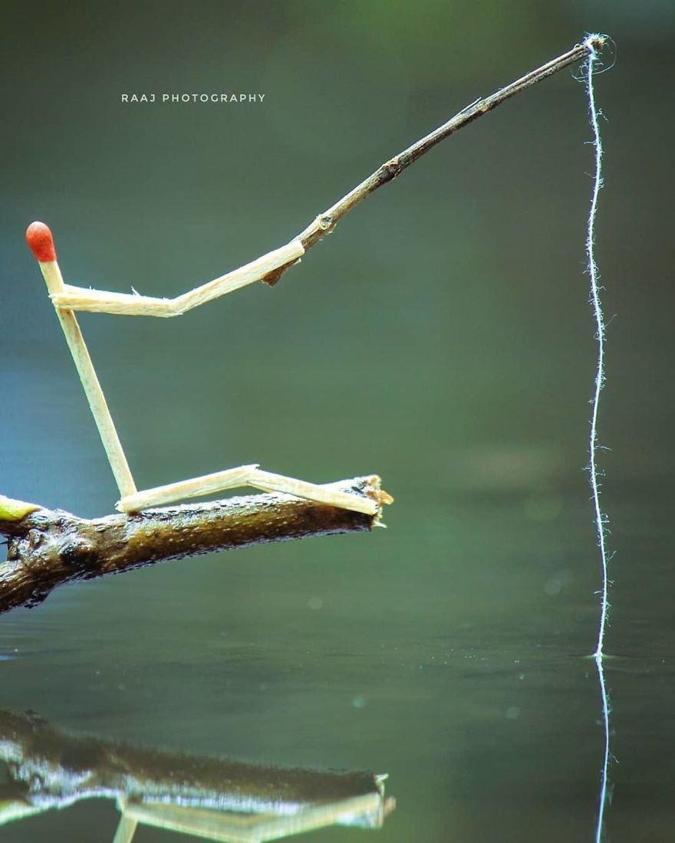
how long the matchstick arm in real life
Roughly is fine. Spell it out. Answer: thirty-six millimetres
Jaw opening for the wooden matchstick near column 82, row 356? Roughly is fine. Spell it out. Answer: two millimetres
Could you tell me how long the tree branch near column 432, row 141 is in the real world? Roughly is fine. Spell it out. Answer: sixty-one millimetres
